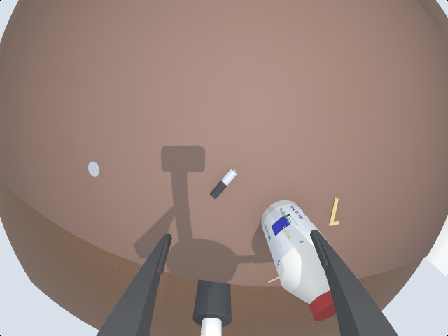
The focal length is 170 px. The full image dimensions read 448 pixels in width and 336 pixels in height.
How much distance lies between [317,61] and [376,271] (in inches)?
21.49

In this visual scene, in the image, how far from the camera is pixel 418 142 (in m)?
0.21

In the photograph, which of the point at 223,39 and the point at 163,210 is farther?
the point at 163,210

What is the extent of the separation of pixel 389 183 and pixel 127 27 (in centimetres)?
52.6

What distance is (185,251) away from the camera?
10.03 inches

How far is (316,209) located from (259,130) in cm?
14.9

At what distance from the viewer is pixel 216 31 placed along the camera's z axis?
0.18 metres

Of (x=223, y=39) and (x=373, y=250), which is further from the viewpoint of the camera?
(x=373, y=250)

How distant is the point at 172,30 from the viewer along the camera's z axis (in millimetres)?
175

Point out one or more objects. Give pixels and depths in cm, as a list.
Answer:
- battery [223,183]: 21.5 cm
- bottle [298,256]: 12.9 cm
- coin [94,168]: 22.0 cm
- hex key [333,213]: 23.3 cm

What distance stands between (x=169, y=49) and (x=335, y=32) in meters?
0.25

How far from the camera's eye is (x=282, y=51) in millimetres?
183

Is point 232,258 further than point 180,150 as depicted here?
Yes

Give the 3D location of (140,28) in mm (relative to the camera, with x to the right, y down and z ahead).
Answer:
(-120, -201, 172)

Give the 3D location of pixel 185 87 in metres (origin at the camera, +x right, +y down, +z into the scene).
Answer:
(-0.048, -0.100, 0.196)

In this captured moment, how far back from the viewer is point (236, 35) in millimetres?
179

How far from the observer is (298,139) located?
0.694 feet

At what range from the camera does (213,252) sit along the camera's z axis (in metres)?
0.25
